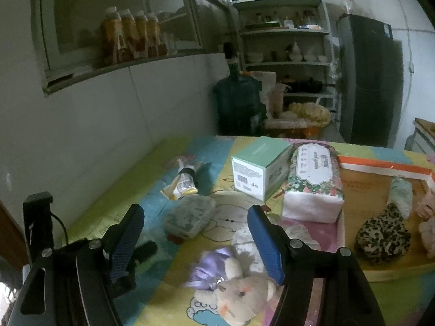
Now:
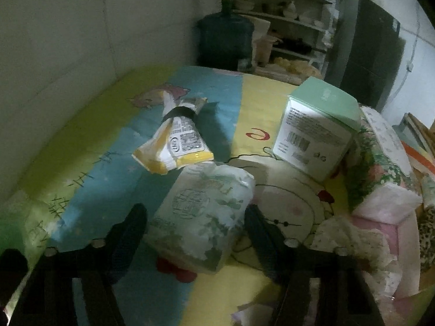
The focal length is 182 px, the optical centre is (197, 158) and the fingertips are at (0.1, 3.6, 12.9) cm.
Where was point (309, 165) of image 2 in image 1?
[252, 191]
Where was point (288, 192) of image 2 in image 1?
[237, 206]
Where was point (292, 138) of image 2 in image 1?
[239, 178]
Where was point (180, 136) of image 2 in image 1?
[183, 182]
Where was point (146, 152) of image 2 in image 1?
[167, 190]
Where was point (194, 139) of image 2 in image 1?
[189, 183]
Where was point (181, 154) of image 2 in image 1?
[183, 191]
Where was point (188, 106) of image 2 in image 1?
[190, 167]
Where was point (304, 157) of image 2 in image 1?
[248, 187]
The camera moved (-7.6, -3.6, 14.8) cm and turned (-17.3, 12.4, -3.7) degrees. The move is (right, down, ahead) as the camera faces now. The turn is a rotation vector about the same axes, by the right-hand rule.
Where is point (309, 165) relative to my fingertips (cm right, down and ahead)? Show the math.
Match in image 1: (252, 191)
Lens distortion: too large to triangulate
Depth ~ 13.7 cm
Right of the camera ~ 9.9 cm
Down from the camera ~ 0.6 cm
From the fingertips = (right, down, depth) - fingertips = (9.9, 0.6, 13.7) - (0.1, 3.6, 12.9) = (9.8, -3.0, 0.8) cm
Between the fingers? no
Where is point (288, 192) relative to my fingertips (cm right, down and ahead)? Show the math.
Match in image 1: (237, 206)
Lens distortion: too large to triangulate
Depth ~ 13.6 cm
Right of the camera ~ 7.6 cm
Down from the camera ~ 2.8 cm
From the fingertips = (right, down, depth) - fingertips = (7.6, 2.8, 13.6) - (0.1, 3.6, 12.9) = (7.5, -0.8, 0.7) cm
Between the fingers? no
